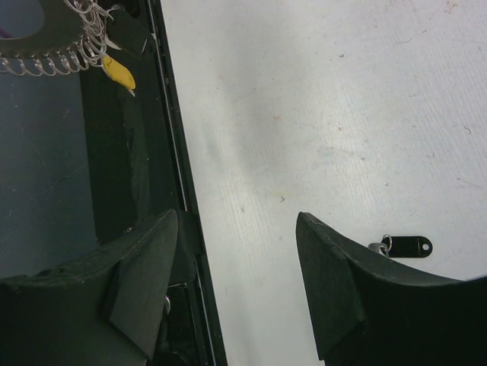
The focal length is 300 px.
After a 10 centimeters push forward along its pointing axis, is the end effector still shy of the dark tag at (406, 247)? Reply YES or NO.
NO.
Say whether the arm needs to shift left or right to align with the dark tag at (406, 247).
Right.
